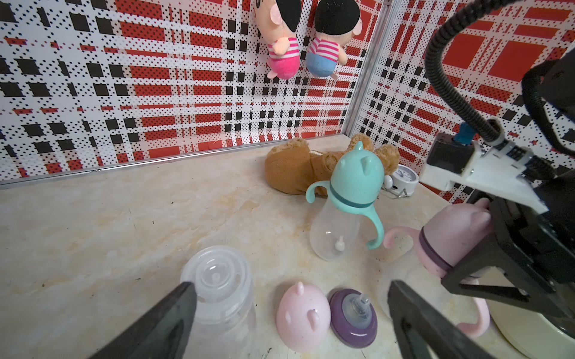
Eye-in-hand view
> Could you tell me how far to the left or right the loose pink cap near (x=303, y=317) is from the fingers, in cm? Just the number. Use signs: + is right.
1.4
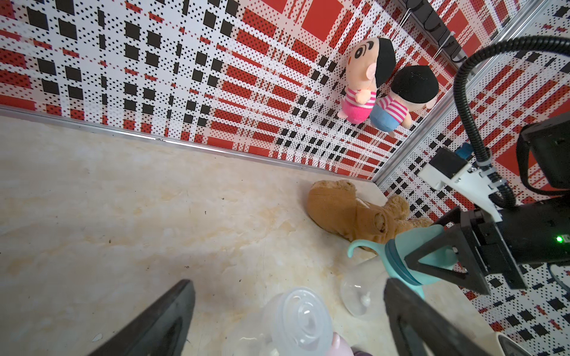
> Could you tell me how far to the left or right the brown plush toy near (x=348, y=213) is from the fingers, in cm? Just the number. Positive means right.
13.1
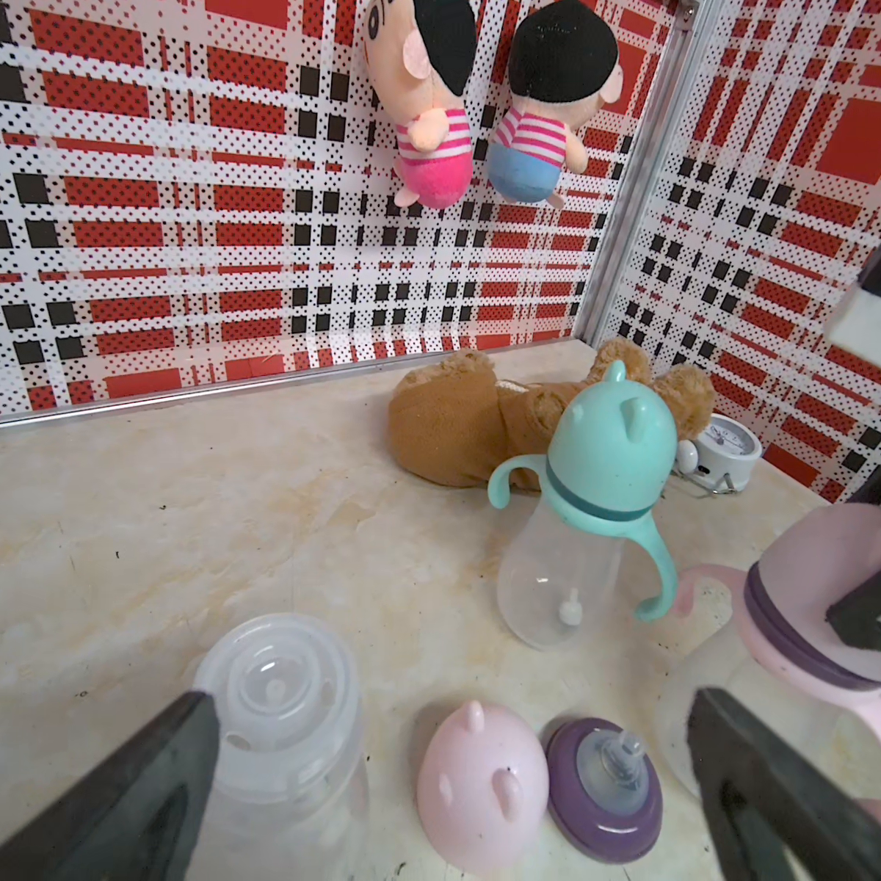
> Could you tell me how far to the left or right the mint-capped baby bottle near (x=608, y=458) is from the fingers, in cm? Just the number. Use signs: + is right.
8.5
